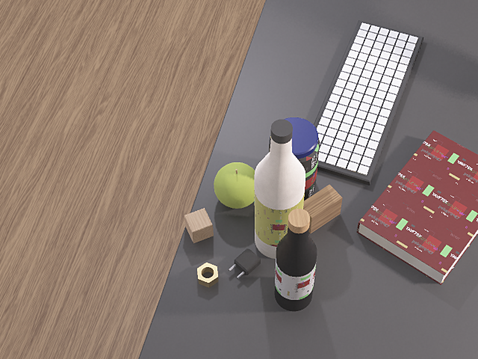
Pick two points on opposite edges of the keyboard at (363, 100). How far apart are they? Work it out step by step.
Physical size ≈ 12.9 cm
Opposite edges: (329, 88), (395, 112)
Size in pixels = √((395 - 329)² + (112 - 88)²) = 70 px
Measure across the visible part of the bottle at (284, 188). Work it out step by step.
Physical size ≈ 7.3 cm
Opposite edges: (255, 188), (304, 188)
Size in pixels = 304 - 255 = 49 px
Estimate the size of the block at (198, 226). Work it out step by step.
Physical size ≈ 4.8 cm
Opposite edges: (193, 211), (204, 239)
Size in pixels = √((204 - 193)² + (239 - 211)²) = 30 px
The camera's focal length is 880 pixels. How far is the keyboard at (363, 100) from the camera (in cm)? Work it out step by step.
Depth = focal length × physical size / size in pixels = 880 × 12.9 / 70 = 162.2 cm
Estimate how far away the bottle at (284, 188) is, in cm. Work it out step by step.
Depth = focal length × physical size / size in pixels = 880 × 7.3 / 49 = 131.1 cm
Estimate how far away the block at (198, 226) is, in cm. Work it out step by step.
Depth = focal length × physical size / size in pixels = 880 × 4.8 / 30 = 140.8 cm
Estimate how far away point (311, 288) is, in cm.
135.6
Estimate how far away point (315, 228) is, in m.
1.465
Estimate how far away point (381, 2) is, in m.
1.764
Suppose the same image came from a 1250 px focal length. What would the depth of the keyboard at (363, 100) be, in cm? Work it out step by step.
Depth = focal length × physical size / size in pixels = 1250 × 12.9 / 70 = 230.4 cm
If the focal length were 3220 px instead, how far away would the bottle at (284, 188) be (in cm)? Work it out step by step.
Depth = focal length × physical size / size in pixels = 3220 × 7.3 / 49 = 479.7 cm
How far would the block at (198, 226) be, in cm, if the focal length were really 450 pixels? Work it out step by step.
Depth = focal length × physical size / size in pixels = 450 × 4.8 / 30 = 72.0 cm
